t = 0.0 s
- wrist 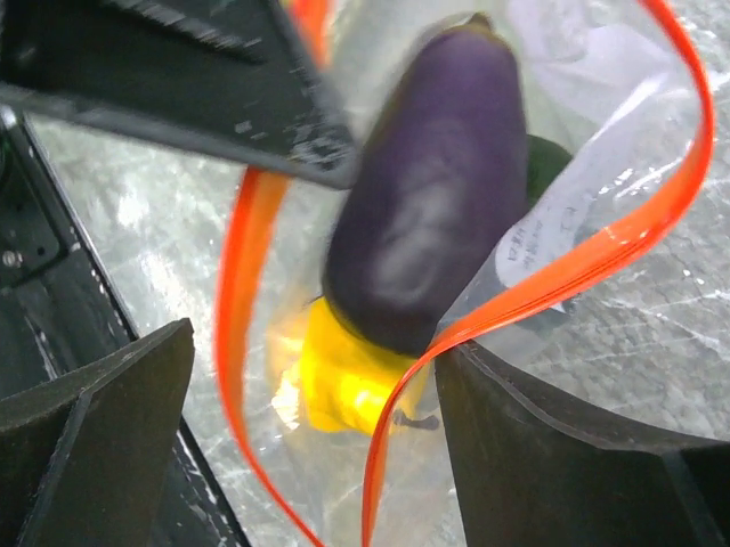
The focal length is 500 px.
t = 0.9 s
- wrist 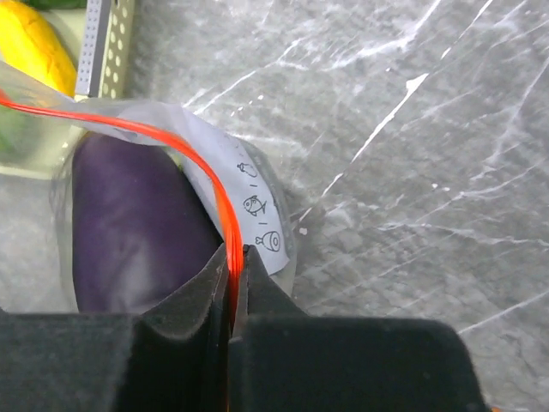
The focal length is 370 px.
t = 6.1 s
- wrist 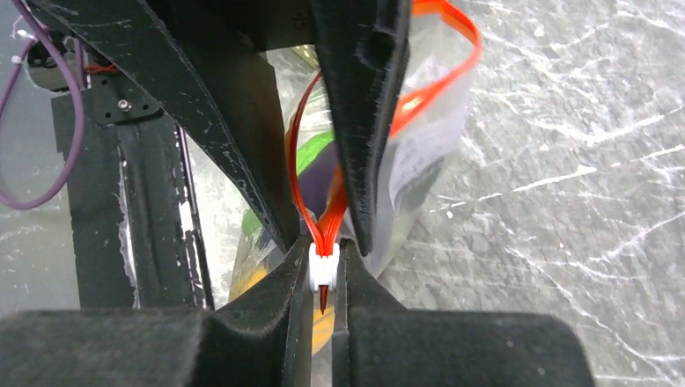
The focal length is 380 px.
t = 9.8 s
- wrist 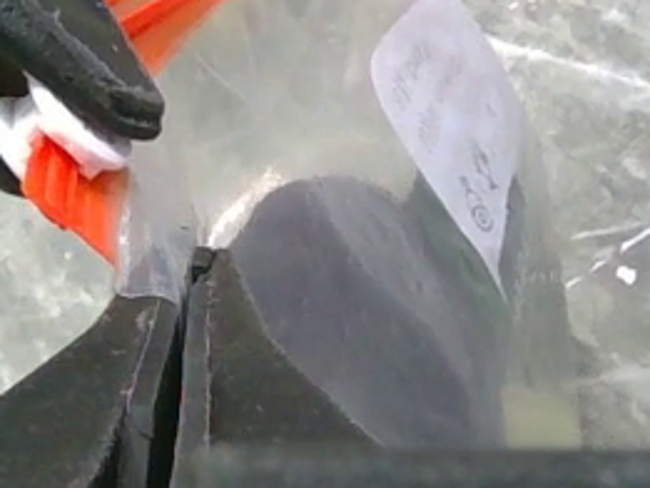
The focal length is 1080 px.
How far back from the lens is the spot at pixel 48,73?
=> 11.7 centimetres
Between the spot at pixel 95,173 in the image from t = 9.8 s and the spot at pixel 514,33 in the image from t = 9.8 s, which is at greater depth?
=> The spot at pixel 514,33 in the image from t = 9.8 s
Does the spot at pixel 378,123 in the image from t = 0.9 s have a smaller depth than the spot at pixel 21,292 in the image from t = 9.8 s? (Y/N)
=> Y
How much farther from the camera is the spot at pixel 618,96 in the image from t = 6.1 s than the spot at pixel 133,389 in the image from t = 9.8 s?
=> 35.3 centimetres
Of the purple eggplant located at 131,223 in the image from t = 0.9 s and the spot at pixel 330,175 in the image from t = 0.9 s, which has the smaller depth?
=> The purple eggplant located at 131,223 in the image from t = 0.9 s
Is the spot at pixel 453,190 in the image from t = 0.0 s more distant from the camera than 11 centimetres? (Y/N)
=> Y
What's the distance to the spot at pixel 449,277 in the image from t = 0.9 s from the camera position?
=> 33.5 centimetres
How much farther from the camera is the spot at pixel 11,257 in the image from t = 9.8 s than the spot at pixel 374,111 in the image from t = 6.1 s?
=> 35.2 centimetres
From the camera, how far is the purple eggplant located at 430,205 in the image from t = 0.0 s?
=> 18.4 centimetres
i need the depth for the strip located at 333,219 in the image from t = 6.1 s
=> 13.7 centimetres
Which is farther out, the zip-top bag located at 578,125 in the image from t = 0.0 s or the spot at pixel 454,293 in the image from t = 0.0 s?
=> The zip-top bag located at 578,125 in the image from t = 0.0 s
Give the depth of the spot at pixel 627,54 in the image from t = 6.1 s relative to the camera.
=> 46.0 centimetres
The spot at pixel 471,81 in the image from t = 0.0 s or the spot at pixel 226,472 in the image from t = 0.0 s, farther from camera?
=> The spot at pixel 226,472 in the image from t = 0.0 s
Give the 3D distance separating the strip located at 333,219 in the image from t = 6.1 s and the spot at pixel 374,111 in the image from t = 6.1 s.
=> 5.1 centimetres
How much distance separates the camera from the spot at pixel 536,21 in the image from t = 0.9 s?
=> 33.1 centimetres
